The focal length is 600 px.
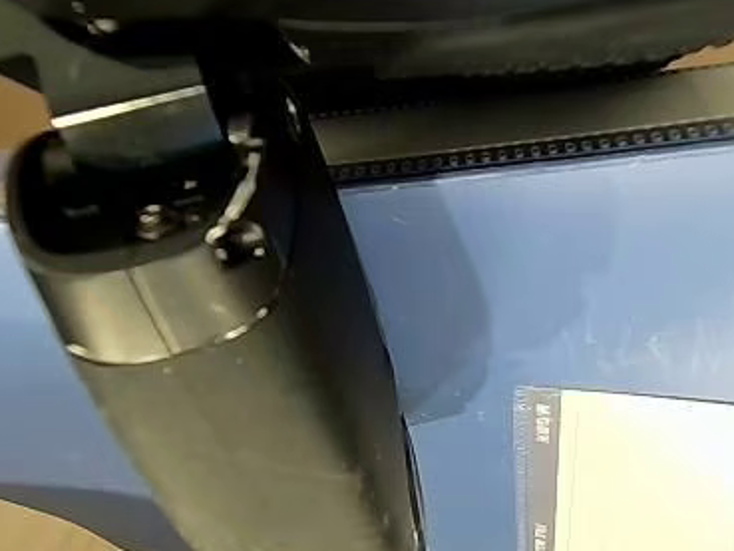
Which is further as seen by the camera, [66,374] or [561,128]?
[66,374]

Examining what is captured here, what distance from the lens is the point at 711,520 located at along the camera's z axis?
4.76 inches

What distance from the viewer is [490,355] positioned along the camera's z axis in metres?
0.105

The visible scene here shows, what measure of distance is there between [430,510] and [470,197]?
81 millimetres

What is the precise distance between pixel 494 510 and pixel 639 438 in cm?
3.9

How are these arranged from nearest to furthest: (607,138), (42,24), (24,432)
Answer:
(42,24) → (607,138) → (24,432)

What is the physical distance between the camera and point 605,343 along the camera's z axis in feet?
0.323

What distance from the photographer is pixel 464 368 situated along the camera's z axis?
4.23 inches

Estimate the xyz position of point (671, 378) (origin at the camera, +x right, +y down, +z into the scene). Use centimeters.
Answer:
(5.2, 1.8, 10.0)

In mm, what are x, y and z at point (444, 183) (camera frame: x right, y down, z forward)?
(11, -13, 86)

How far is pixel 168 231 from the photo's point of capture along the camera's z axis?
5.6 cm

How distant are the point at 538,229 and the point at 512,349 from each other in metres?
0.025

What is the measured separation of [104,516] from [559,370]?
0.138 metres

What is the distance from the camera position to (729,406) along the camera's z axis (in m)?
0.101

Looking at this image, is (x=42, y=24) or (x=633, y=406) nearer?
(x=42, y=24)

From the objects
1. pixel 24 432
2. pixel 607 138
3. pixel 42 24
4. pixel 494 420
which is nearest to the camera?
pixel 42 24

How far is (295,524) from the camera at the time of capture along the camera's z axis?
0.072 m

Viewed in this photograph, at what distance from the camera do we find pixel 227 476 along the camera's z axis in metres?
0.066

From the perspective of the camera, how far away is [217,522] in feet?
0.232

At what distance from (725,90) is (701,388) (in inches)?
1.94

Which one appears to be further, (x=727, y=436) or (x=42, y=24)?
(x=727, y=436)

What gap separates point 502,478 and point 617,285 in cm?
5.5

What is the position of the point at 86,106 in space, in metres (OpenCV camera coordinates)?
(-0.028, -0.017, 0.062)
